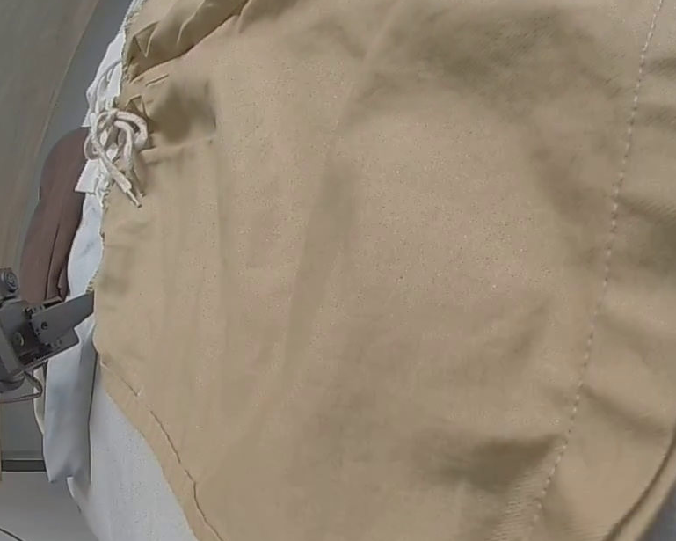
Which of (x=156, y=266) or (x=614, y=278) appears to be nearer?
(x=614, y=278)

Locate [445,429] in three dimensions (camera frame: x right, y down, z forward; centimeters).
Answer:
(1.9, 2.9, 8.1)

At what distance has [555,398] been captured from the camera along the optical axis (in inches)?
2.69

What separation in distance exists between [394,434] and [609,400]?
0.046 metres

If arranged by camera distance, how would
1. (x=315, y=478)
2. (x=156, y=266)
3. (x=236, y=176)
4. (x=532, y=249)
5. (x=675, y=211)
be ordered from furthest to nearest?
(x=156, y=266), (x=236, y=176), (x=315, y=478), (x=532, y=249), (x=675, y=211)

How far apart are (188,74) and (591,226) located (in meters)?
0.246

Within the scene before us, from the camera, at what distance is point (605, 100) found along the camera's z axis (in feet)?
0.229

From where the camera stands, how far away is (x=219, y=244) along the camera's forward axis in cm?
21.3

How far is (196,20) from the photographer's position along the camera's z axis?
27.7 cm

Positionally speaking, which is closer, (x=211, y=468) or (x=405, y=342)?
(x=405, y=342)

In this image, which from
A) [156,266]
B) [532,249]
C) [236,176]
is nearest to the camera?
[532,249]

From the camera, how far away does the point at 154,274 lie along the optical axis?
0.305 metres

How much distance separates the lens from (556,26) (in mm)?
77

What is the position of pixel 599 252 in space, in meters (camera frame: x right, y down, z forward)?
(0.042, -0.005, 0.068)

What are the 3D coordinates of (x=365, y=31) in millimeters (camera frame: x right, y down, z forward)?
(5, -83, 159)

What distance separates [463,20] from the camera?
0.300ft

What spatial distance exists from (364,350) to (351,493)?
3.4 centimetres

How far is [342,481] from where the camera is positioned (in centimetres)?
10.1

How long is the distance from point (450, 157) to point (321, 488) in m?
0.082

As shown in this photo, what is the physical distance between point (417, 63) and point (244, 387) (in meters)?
0.122

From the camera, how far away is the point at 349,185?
0.115 metres

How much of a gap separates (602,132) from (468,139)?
2.9 cm

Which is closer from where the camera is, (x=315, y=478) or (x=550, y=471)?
(x=550, y=471)
